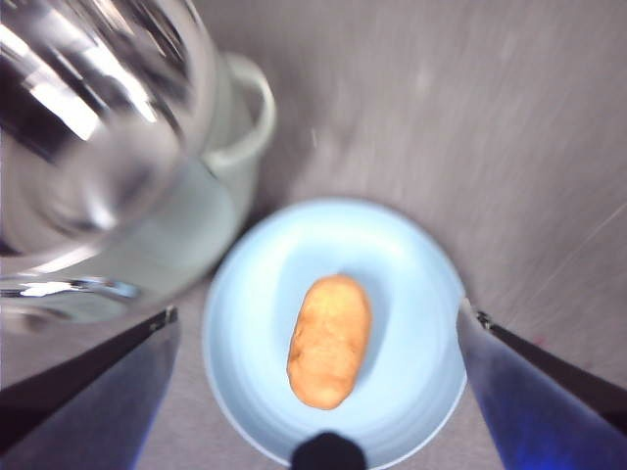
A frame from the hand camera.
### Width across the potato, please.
Around 5.2 cm.

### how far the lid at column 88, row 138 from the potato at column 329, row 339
Around 28.8 cm.

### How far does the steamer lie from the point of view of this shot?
Around 30.0 cm.

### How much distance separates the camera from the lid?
Around 40.3 cm.

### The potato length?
Around 9.3 cm.

